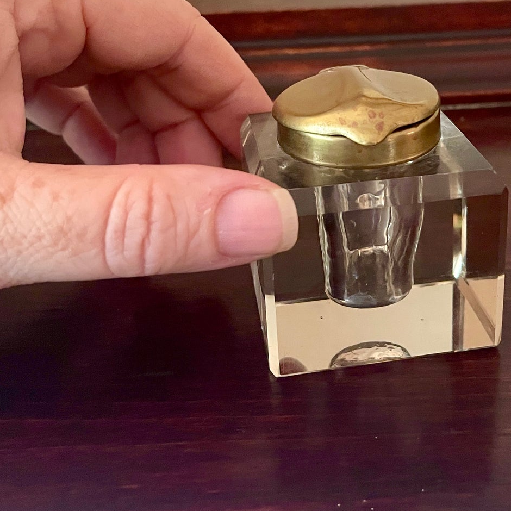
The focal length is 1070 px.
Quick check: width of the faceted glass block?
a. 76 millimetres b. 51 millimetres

b.

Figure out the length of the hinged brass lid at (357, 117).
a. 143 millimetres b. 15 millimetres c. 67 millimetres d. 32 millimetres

d.

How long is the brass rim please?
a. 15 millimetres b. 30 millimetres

b.

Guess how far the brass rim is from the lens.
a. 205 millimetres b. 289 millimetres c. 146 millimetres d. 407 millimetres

a.

